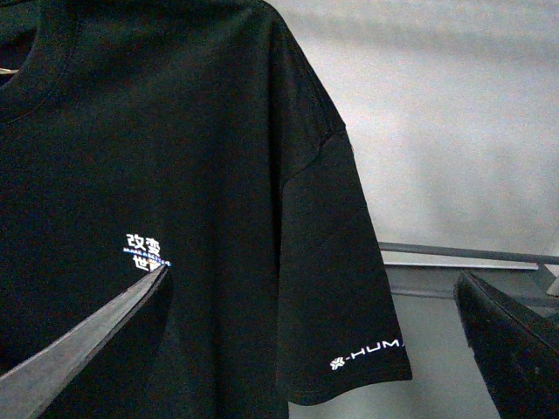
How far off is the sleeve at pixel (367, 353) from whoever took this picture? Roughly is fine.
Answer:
roughly 28 centimetres
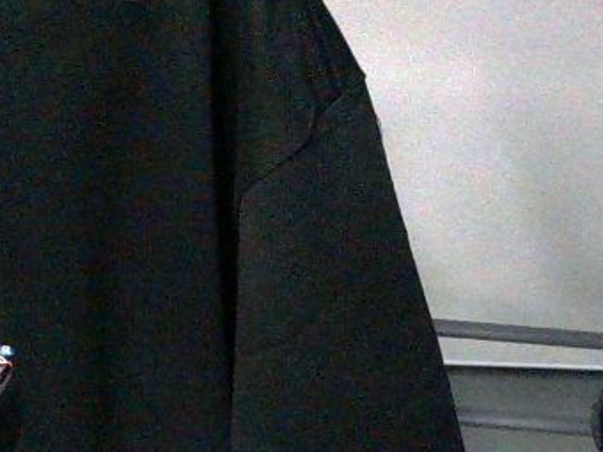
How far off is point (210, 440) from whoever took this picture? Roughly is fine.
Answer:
roughly 31 centimetres
